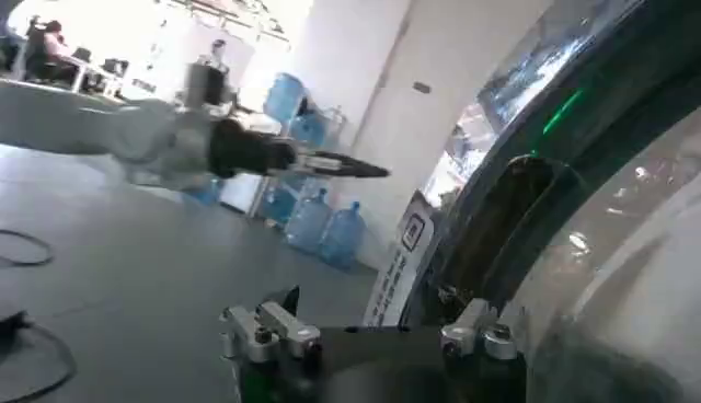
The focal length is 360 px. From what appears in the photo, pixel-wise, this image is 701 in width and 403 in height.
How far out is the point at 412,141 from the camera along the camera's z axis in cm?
320.1

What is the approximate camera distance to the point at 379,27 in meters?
3.207

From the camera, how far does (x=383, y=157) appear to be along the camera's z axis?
322.5 cm

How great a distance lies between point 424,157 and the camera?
3.202 m

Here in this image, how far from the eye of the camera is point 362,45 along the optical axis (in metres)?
3.227
